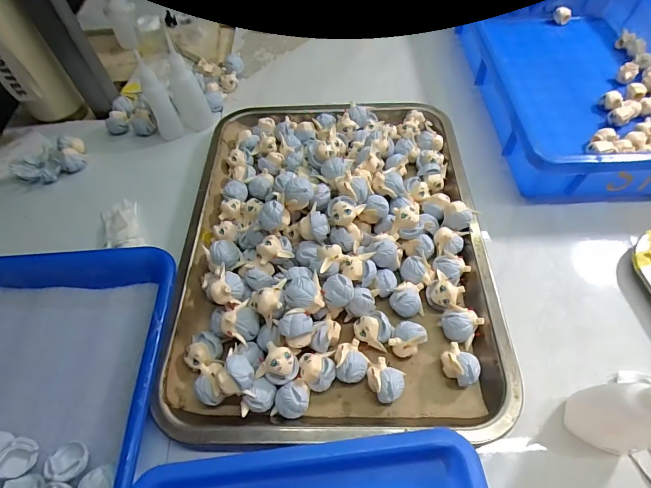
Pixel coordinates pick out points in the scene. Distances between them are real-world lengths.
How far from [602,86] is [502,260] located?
0.302 m

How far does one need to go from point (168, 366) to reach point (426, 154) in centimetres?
30.5

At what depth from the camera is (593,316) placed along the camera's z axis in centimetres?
31.2

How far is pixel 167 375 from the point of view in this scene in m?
0.281

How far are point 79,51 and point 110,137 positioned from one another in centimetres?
9.5

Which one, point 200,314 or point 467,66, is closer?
point 200,314

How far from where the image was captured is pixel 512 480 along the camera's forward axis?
25.1cm

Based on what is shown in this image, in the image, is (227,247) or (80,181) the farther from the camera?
(80,181)

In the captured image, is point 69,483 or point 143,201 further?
point 143,201

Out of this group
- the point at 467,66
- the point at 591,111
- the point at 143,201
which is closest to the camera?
the point at 143,201

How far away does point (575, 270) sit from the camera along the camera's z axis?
1.104 ft

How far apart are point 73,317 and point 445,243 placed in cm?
32.2

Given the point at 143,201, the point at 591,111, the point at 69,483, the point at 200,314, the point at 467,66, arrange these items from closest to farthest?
the point at 69,483
the point at 200,314
the point at 143,201
the point at 591,111
the point at 467,66

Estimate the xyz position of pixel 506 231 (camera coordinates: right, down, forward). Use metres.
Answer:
(0.171, -0.012, 0.359)

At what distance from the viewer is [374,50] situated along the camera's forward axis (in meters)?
0.538

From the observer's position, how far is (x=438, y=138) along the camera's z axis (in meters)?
0.402

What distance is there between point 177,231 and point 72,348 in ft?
0.456

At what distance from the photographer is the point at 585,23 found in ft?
1.801

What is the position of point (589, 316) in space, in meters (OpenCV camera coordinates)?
(0.217, 0.059, 0.312)

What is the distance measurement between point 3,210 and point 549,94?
25.53 inches

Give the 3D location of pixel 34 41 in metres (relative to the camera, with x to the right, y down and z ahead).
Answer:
(-0.333, -0.232, 0.436)

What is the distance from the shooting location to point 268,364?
0.861ft

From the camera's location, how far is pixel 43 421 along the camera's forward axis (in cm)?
26.9
